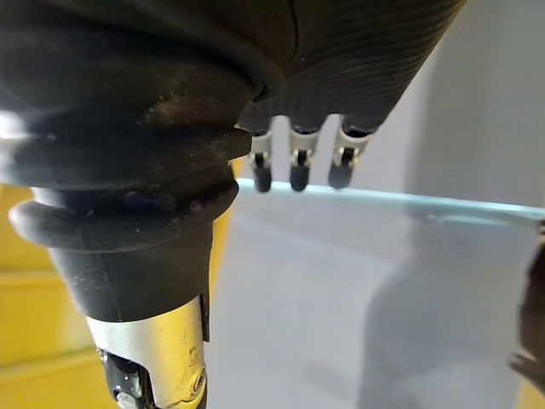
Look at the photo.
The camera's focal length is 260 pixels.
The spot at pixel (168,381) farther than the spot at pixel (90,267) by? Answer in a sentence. The distance from the camera to the spot at pixel (168,381) exceeds that to the spot at pixel (90,267) by 2.4 centimetres.
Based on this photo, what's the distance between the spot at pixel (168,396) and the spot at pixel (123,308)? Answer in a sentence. The distance separating the spot at pixel (168,396) and the spot at pixel (123,308) is roughly 4.1 centimetres.
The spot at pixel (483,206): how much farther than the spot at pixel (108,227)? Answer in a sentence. The extra depth of the spot at pixel (483,206) over the spot at pixel (108,227) is 61.8 centimetres.
